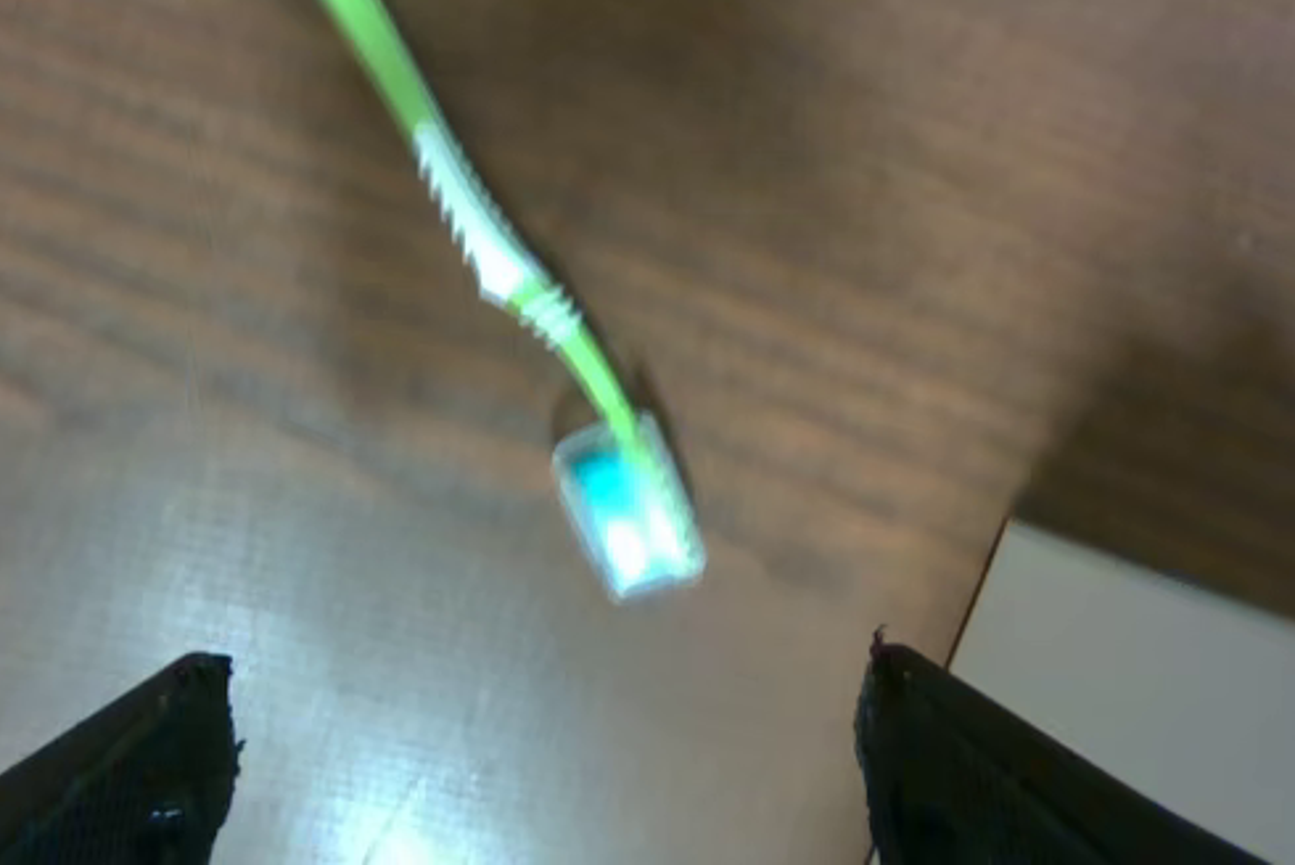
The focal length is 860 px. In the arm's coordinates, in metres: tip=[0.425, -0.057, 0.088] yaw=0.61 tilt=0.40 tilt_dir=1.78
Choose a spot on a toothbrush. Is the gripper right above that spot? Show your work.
Toothbrush: pixel (519, 287)
Where the gripper would land: (454, 505)
Gap right in the picture: about 0.014 m
Gap up in the picture: about 0.048 m
Picture right, in the arm's axes = (cos(yaw), sin(yaw)) = (cos(0.61), sin(0.61)) = (0.820, 0.573)
Picture up, in the arm's axes = (-sin(yaw), cos(yaw)) = (-0.573, 0.820)
Move = gap right * picture right + gap up * picture up = 0.014 * (0.820, 0.573) + 0.048 * (-0.573, 0.820) = (-0.016, 0.047) m
Goal = tip + move = (0.425, -0.057) + (-0.016, 0.047) = (0.409, -0.010) m
Length of the move = sqrt((-0.016)^2 + 0.047^2) = 0.050 m
Lined up (within 0.02 m)? 0.050 >= 0.02, so no
